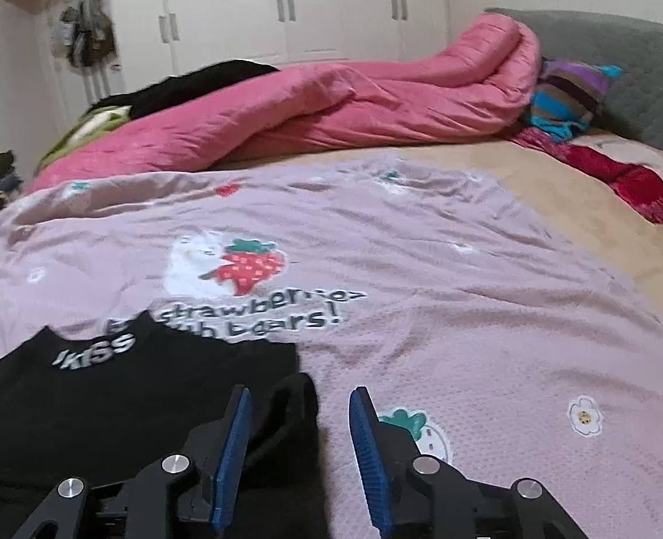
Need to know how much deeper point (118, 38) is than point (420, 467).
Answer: 1.684 metres
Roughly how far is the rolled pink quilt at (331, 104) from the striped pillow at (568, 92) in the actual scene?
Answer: 0.758 metres
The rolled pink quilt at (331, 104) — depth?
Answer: 0.831 metres
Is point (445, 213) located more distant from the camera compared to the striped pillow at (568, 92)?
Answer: nope
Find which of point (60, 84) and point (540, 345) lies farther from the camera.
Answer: point (60, 84)
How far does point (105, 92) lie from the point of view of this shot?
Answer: 2.342 metres
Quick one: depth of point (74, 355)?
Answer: 0.264 metres
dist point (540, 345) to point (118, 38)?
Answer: 2.800 metres
